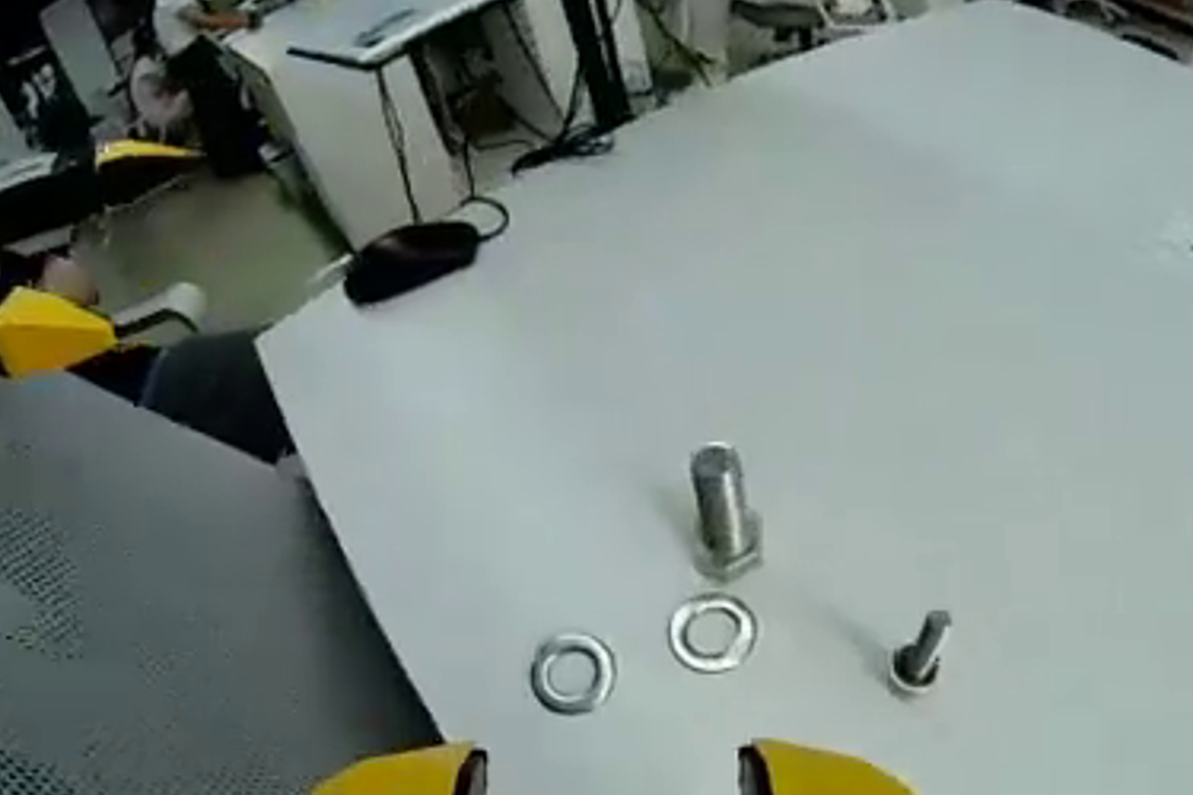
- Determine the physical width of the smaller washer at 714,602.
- 3.5 cm
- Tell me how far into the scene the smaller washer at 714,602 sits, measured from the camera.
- 27.1 cm
